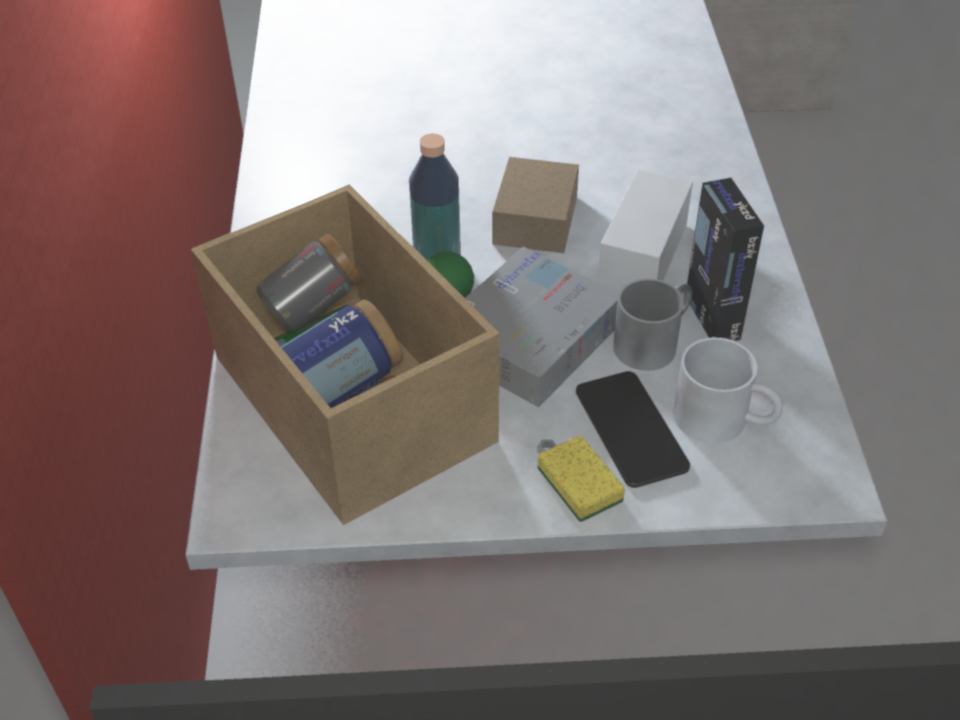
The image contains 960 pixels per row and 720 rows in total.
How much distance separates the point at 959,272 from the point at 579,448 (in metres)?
1.920

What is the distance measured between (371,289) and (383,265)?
0.242ft

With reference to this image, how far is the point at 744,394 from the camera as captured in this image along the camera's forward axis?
130.5cm

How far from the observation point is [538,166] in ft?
5.292

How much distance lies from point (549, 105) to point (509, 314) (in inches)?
19.98

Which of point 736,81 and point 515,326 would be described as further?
point 736,81

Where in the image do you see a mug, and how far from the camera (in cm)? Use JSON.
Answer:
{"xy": [649, 337], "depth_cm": 138.9}

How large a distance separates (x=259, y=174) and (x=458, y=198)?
0.357 m

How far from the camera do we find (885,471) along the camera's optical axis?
2485 mm

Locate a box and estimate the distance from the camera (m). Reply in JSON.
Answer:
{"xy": [644, 230], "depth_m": 1.493}

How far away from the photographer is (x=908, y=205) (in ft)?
10.106

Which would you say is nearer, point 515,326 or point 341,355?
point 341,355

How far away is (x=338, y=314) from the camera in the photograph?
127.9cm

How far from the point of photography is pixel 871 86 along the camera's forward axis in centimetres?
345.2

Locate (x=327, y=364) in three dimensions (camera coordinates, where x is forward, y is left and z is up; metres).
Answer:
(1.246, 0.156, -0.005)

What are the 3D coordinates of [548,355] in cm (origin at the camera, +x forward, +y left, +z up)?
(137.6, -7.7, 0.5)

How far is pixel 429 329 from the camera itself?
136.3 centimetres

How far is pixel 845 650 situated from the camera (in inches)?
38.10

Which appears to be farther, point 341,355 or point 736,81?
point 736,81
